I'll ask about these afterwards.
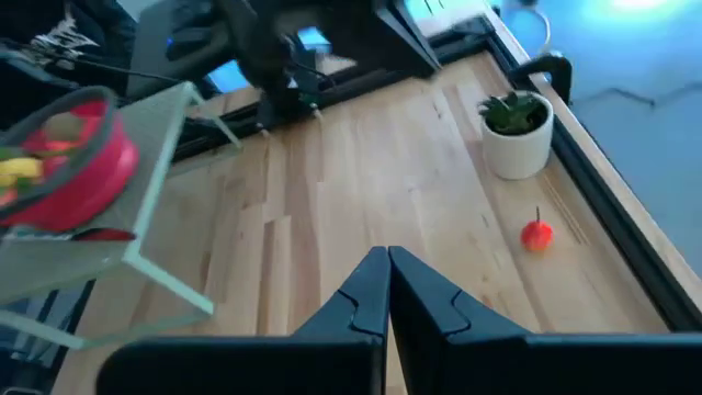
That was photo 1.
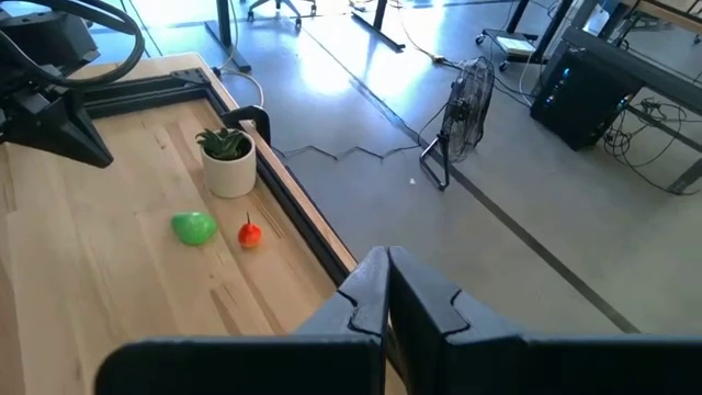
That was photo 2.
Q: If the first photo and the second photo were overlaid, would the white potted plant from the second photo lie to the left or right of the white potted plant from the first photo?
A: Left
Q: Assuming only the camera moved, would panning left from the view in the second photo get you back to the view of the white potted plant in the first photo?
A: Yes
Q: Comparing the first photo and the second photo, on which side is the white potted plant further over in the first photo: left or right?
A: Right
